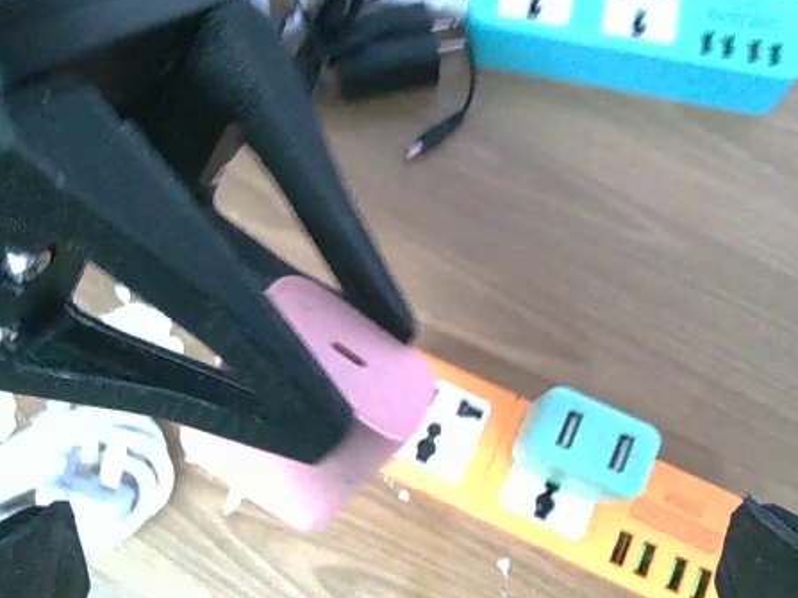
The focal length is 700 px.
If the camera's near clipping plane were pushed steadily outward, which of the pink plug or the blue power strip at [559, 16] would get clipped first? The pink plug.
If the camera image is displayed rotated a half-turn, which side, left or right, would the blue power strip at [559, 16] be on relative to the pink plug? Left.
If this scene were split into depth-ordered layers for compositing, would the layer for the pink plug sit above the layer for the orange power strip at [654, 543]? Yes.
Trimming the image upward from its lower edge, which of the orange power strip at [654, 543] or the pink plug is the first to be trimmed off? The orange power strip.
If this image were projected onto a thin screen and watched from in front of the screen, would the blue power strip at [559, 16] appear to the left or right of the pink plug? Right.
